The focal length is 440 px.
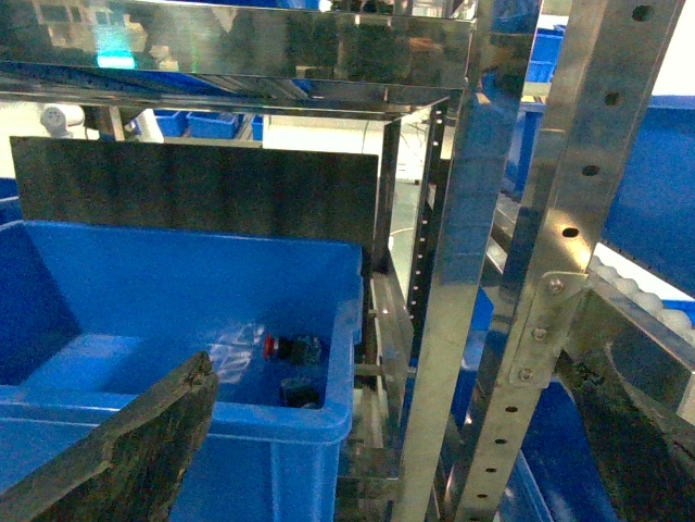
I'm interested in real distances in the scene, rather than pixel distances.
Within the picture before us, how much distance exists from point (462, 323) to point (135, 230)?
17.47 inches

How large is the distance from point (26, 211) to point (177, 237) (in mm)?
215

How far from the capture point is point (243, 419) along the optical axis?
0.253 meters

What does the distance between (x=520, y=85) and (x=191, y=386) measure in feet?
0.808

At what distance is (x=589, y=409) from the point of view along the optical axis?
9.5 centimetres

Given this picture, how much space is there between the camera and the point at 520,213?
35.5cm

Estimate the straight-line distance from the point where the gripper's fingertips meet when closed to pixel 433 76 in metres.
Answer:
0.202

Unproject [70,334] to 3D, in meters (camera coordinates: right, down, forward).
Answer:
(-0.403, 0.093, 0.623)

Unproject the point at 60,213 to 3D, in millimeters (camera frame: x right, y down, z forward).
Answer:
(-391, -74, 585)

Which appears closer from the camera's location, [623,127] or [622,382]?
[622,382]

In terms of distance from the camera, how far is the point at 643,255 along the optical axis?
472 mm

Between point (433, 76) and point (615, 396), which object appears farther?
point (433, 76)

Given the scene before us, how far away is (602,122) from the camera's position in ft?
0.943

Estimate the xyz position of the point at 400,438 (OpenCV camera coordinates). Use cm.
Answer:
(4.5, 16.0, 41.3)

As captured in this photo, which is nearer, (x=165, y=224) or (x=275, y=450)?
(x=275, y=450)

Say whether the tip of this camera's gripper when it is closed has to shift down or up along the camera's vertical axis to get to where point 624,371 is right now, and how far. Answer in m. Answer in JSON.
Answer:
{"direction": "down", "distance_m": 0.049}

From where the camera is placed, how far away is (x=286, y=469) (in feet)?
0.913

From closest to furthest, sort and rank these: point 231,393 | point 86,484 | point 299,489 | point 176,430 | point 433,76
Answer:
point 86,484 < point 176,430 < point 433,76 < point 299,489 < point 231,393

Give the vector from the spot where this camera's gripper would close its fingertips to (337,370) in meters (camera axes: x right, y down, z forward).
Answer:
(-0.020, 0.048, 0.206)

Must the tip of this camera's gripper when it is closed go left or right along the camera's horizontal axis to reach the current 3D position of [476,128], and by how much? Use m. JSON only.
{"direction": "right", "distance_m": 0.066}

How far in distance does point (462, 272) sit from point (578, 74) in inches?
5.80

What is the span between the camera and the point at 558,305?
0.361 meters

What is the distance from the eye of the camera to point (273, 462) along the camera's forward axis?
0.273 meters

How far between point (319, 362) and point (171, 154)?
0.329 metres

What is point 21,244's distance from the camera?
1.857 ft

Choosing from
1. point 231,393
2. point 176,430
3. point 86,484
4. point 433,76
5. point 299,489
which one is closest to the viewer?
point 86,484

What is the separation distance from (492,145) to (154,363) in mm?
503
